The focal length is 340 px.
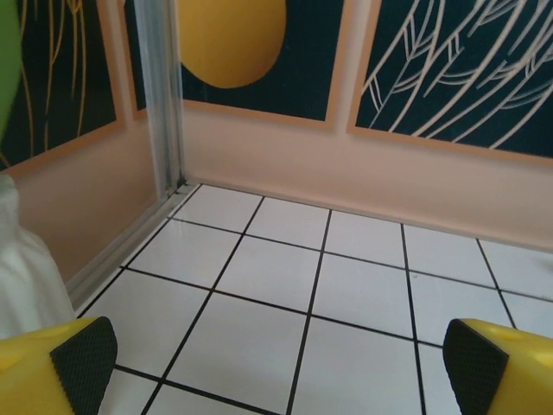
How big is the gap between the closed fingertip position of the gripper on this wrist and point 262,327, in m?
0.230

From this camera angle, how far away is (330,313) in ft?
1.088

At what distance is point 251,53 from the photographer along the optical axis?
45.2 centimetres

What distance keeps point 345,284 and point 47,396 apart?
0.325 meters

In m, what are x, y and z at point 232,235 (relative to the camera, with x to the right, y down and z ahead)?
(-0.052, 0.032, 0.424)

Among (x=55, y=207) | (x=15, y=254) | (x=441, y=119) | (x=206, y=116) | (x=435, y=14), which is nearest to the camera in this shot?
(x=15, y=254)

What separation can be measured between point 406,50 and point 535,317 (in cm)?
32.5

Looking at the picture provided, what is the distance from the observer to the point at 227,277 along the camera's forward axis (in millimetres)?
361

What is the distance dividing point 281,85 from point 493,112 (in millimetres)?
269

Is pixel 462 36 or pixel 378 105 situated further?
pixel 378 105

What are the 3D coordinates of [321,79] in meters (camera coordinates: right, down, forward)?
(0.062, -0.169, 0.446)

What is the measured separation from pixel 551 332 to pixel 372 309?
17.5cm

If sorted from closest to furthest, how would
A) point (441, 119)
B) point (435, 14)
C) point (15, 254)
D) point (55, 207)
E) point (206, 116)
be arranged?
1. point (15, 254)
2. point (55, 207)
3. point (435, 14)
4. point (441, 119)
5. point (206, 116)

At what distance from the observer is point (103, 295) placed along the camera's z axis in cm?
32.7

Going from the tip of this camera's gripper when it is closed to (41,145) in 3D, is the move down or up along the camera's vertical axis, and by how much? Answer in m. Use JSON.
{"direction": "up", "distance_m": 0.097}

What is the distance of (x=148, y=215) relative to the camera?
454 mm

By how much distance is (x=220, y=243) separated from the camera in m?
0.409

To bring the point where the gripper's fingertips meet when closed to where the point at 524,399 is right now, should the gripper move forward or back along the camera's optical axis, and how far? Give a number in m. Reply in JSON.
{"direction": "back", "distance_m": 0.029}

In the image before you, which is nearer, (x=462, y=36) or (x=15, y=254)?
(x=15, y=254)

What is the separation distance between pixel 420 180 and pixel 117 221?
1.366 ft

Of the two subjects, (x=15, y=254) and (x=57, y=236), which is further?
(x=57, y=236)

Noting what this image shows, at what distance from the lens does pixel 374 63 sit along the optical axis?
0.421 meters

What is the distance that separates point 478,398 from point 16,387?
0.315ft

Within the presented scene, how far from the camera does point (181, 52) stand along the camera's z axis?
0.474 m

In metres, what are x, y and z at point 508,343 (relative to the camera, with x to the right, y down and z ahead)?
(0.051, 0.029, 0.073)

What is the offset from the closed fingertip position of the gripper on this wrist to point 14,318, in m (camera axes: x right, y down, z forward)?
(-0.114, 0.013, 0.052)

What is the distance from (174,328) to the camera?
11.90 inches
